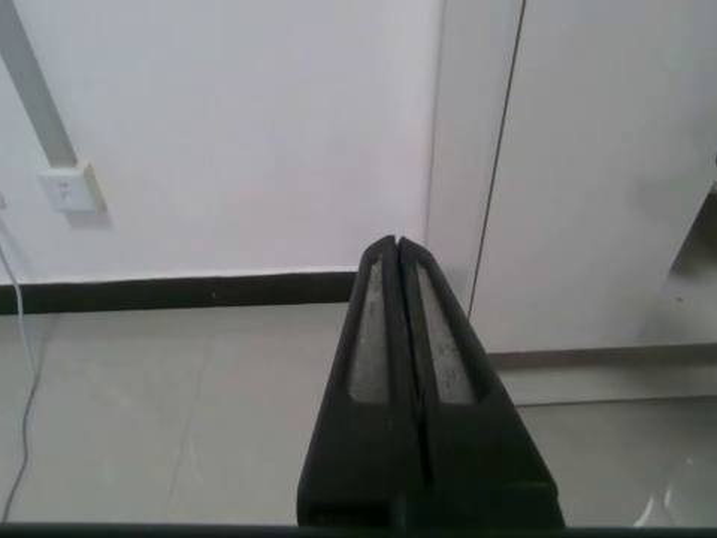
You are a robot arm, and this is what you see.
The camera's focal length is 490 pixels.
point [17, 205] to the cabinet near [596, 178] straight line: 70.4 cm
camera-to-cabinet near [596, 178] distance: 42.7 cm
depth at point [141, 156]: 62.0 cm
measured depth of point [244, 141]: 61.7 cm
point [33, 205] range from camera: 64.9 cm
